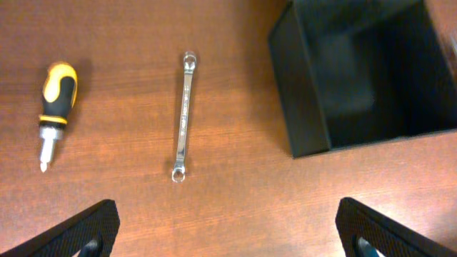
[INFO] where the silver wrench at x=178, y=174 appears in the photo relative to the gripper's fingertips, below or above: Above.
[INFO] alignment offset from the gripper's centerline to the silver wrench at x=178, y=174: 6 centimeters to the left, 10 centimeters down.
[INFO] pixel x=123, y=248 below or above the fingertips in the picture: Below.
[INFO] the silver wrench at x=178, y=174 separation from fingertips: 20 centimeters.
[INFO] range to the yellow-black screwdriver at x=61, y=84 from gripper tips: 25 centimeters.
